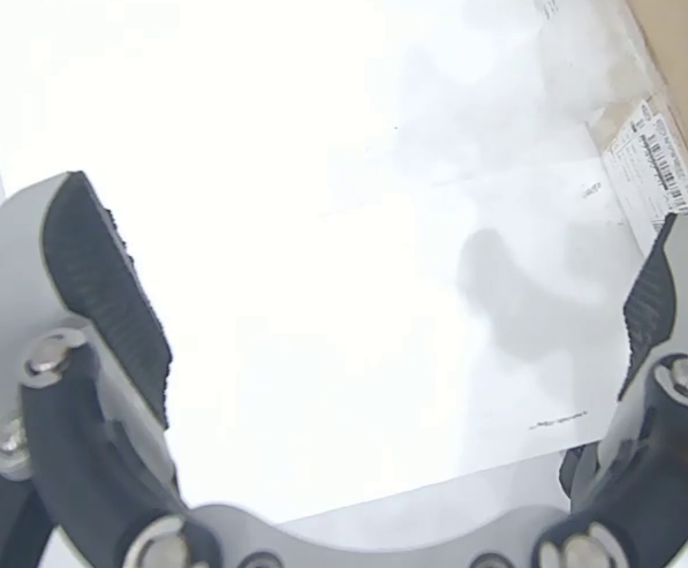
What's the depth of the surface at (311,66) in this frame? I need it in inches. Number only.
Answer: 14.9
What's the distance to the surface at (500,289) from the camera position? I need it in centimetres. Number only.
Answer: 35.8
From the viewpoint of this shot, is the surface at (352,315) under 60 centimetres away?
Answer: yes
